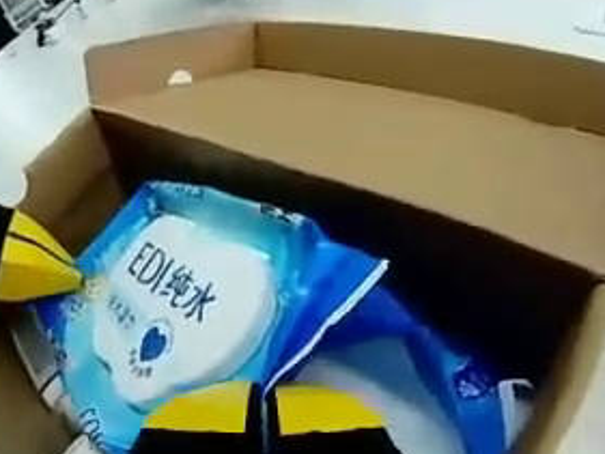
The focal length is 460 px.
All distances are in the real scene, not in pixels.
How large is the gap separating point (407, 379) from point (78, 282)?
16.1 centimetres

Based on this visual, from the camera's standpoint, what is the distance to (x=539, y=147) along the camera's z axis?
182 mm

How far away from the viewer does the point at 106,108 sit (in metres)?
0.254

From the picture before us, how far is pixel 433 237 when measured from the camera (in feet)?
0.438

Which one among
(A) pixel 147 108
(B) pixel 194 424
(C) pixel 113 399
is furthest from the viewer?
(A) pixel 147 108

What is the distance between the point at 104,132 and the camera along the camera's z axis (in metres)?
0.270

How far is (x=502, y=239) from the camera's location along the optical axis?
0.115 m

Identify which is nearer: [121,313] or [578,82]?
[121,313]

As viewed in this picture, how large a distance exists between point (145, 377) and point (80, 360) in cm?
4.3

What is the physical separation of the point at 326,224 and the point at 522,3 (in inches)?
12.57

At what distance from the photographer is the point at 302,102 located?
24.7 cm

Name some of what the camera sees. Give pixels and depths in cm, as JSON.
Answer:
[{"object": "wipes pack", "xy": [186, 310], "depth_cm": 15.2}]

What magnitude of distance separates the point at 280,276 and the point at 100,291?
0.096 m

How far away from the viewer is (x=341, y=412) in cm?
9.5

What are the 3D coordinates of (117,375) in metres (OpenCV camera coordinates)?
(-0.067, 0.057, 0.152)

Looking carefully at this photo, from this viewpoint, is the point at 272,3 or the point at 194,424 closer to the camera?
the point at 194,424

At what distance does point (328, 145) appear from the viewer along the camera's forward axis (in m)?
0.180

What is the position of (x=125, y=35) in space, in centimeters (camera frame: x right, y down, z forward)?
(-28.5, -31.0, 65.0)
